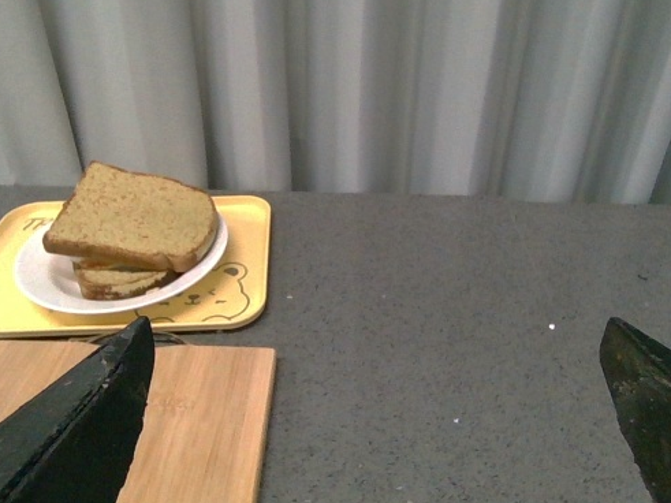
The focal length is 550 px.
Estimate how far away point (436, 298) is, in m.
0.524
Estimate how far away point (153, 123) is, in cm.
66.0
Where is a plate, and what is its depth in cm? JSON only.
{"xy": [43, 275], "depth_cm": 51.3}
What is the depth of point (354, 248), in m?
0.602
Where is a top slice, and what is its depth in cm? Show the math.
Pixel: (131, 218)
Edges: (63, 205), (215, 230)
Size in pixels = √((215 - 63)² + (230 - 205)²) = 154 px
Real size ≈ 14.2 cm
Distance from the camera = focal length · real size / size in pixels = 550 · 14.2 / 154 = 50.7 cm
